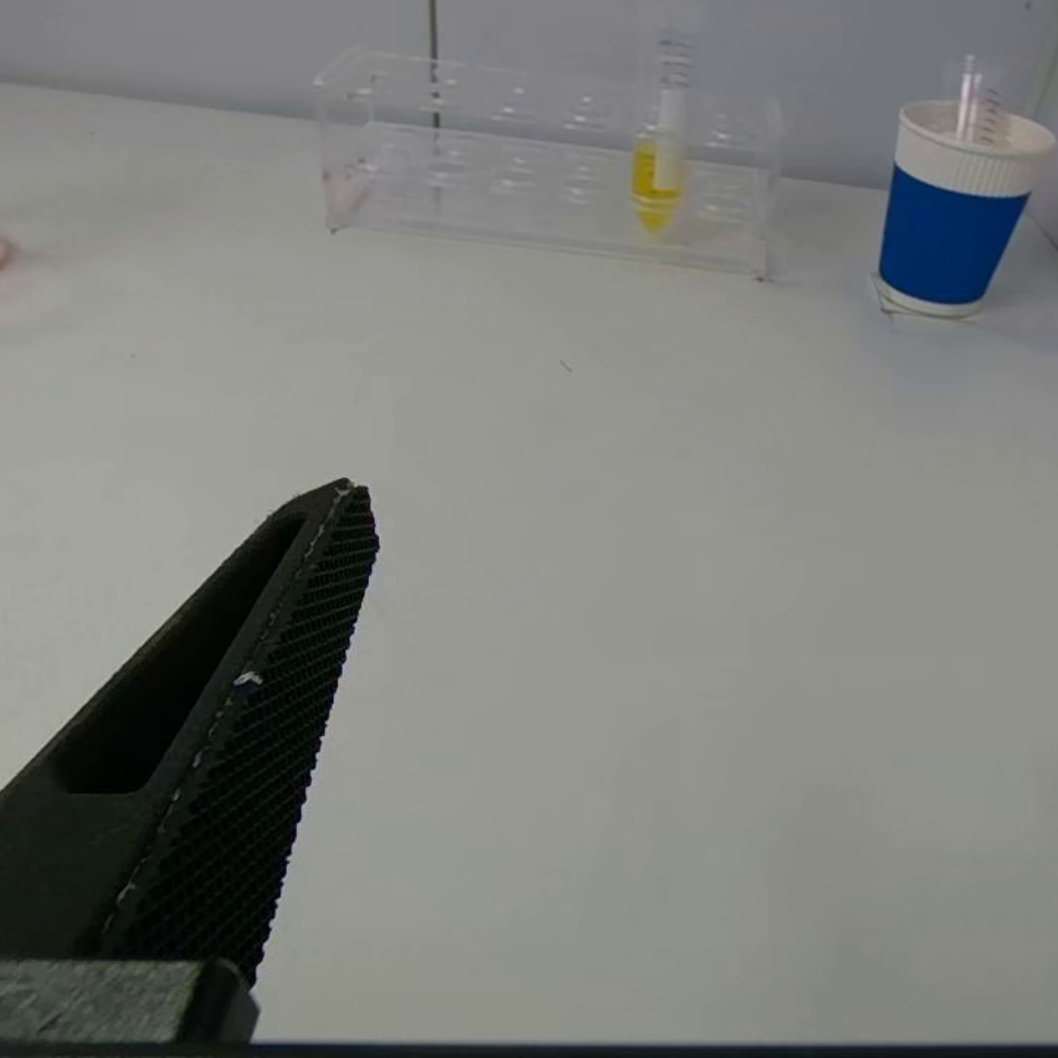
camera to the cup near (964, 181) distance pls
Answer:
about 456 mm
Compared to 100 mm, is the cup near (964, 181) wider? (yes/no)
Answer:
no
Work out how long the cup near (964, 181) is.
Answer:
about 91 mm
